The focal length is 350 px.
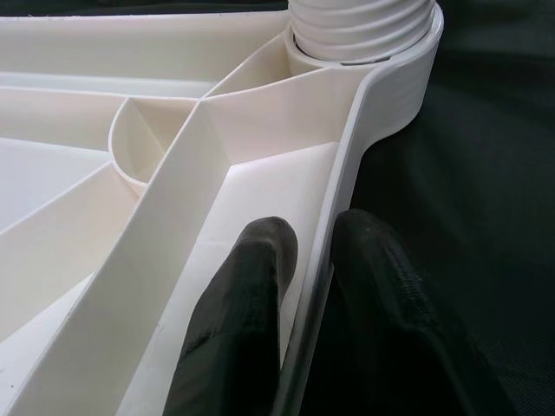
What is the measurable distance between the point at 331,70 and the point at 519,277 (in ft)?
0.31

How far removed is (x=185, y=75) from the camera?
8.66 inches

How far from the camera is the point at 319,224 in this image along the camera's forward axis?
0.307 feet

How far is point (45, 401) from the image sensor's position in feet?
0.28

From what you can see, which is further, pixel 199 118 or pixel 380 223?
pixel 199 118

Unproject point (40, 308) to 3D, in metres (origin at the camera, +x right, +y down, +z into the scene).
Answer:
(-0.096, 0.040, 0.138)

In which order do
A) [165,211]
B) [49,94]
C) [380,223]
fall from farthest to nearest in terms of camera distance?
1. [49,94]
2. [165,211]
3. [380,223]

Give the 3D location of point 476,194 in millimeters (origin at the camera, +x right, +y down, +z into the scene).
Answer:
(72, -5, 129)

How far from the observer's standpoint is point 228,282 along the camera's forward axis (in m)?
0.07

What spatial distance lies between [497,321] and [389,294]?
0.194 feet

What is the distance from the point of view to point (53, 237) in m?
0.13

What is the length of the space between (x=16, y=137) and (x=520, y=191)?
0.899 feet

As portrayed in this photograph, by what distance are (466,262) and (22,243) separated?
0.509 feet

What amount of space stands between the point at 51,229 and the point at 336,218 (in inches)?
4.25

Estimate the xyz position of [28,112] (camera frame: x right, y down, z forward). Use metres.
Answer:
(-0.145, -0.055, 0.199)

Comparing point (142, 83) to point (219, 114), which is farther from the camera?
point (142, 83)

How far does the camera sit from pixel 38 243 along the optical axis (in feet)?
0.43

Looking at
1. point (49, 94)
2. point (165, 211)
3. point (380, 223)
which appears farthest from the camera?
point (49, 94)

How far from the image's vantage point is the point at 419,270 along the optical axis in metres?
0.07

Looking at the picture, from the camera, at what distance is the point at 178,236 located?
13.6cm

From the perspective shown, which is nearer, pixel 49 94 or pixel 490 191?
pixel 490 191

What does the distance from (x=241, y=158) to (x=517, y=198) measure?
11.4 centimetres

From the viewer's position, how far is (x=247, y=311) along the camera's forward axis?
0.06 m
